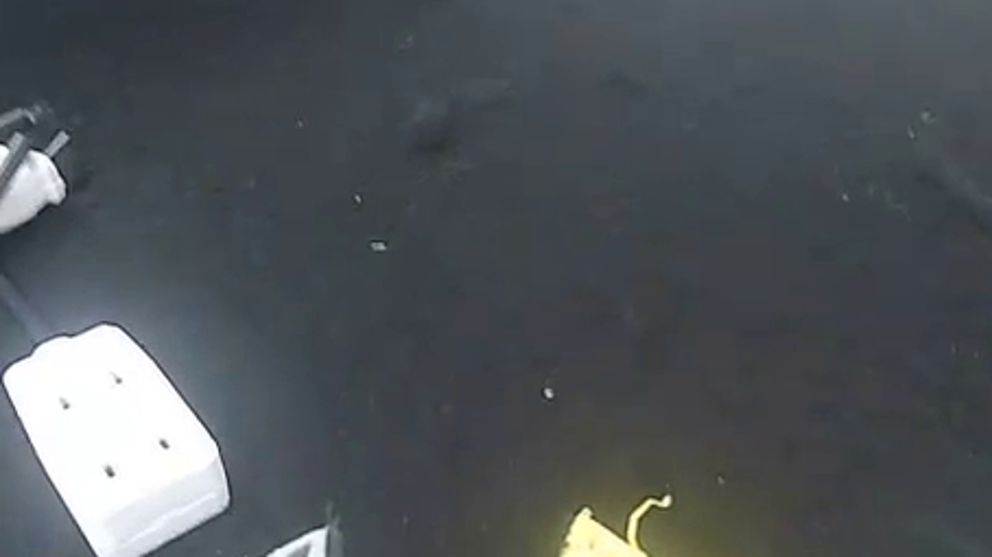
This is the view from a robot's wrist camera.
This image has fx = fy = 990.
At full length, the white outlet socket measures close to 54 mm.
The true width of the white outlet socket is 32 mm.
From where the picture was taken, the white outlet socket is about 202 mm away.
